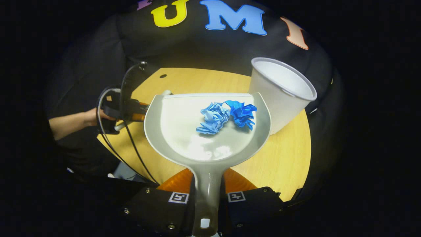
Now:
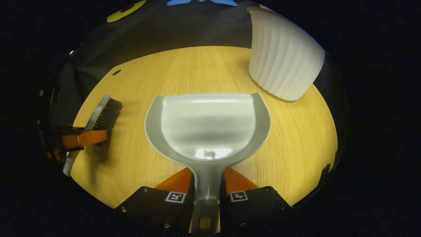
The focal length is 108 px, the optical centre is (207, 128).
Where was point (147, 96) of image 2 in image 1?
hidden
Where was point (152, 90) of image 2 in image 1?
hidden
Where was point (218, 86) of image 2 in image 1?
hidden
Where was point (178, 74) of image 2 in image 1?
hidden
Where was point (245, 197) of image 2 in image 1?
on the gripper
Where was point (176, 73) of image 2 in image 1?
hidden
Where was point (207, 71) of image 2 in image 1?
hidden
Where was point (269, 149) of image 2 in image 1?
[239, 169]
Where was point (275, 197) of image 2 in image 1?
on the gripper
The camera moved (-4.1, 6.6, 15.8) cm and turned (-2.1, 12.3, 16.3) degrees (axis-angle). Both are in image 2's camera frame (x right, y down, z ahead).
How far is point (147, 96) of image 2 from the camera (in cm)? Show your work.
Match in image 1: hidden, so can't triangulate
Depth: about 21.3 cm
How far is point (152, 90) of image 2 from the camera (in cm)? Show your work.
Match in image 1: hidden, so can't triangulate
Depth: about 22.0 cm
